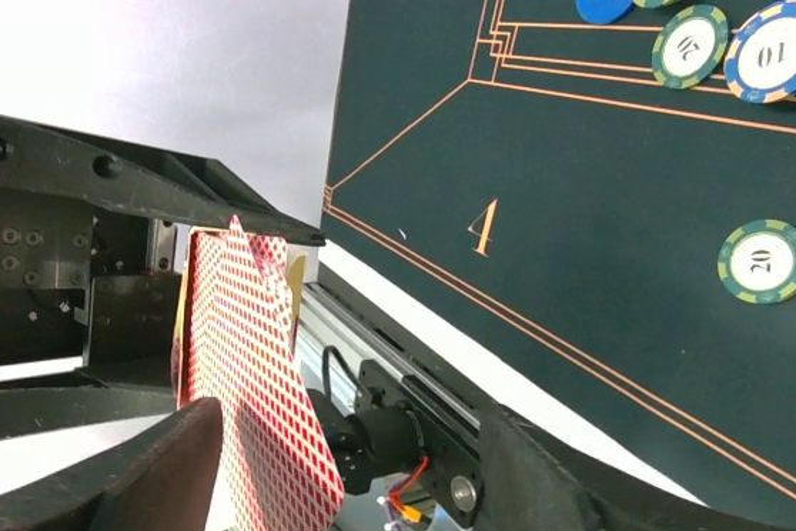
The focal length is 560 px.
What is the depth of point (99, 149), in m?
0.195
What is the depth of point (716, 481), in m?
0.301
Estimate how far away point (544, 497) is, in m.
0.100
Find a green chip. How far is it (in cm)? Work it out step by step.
Location: (766, 260)
Edges: (766, 220), (766, 303)
Size in the image = 303 - 220 = 83 px
Physical size: about 3.9 cm
Depth = focal length * physical size / size in the image = 560 * 3.9 / 83 = 26.3 cm
